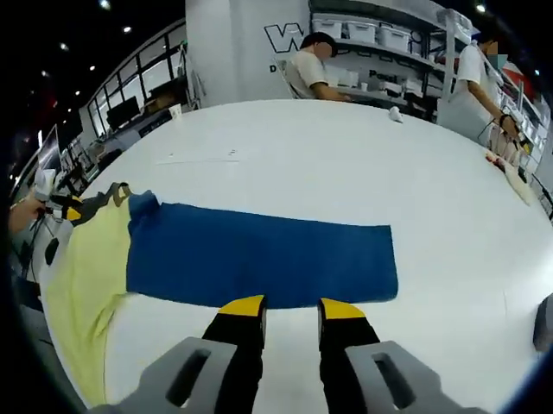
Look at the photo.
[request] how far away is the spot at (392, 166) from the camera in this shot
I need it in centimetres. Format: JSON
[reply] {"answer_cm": 24.9}
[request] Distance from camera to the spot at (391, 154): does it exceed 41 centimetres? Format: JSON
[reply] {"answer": false}
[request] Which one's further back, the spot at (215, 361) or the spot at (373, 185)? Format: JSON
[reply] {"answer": "spot at (373, 185)"}
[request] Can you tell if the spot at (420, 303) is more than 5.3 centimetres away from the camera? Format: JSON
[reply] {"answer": true}
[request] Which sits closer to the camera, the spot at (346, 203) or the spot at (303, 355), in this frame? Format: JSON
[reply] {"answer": "spot at (303, 355)"}
